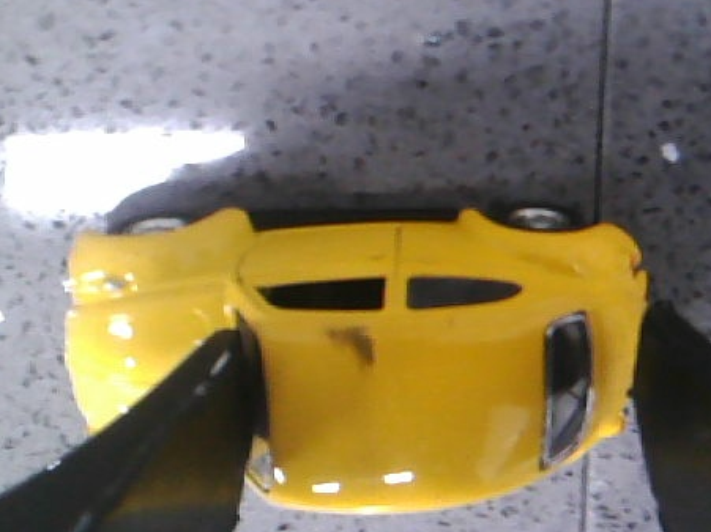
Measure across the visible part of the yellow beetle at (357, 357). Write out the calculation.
Real size ≈ 4.4 cm
Edge pixels: (357, 222), (357, 510)
Size in pixels = 510 − 222 = 288 px
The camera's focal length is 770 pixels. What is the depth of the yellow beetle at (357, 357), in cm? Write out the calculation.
Depth = focal length × real size ÷ size in pixels = 770 × 4.4 ÷ 288 = 11.8 cm
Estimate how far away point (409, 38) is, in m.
0.143
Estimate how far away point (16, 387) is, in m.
0.156
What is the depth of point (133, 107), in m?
0.144
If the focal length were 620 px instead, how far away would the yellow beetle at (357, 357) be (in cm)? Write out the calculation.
Depth = focal length × real size ÷ size in pixels = 620 × 4.4 ÷ 288 = 9.5 cm
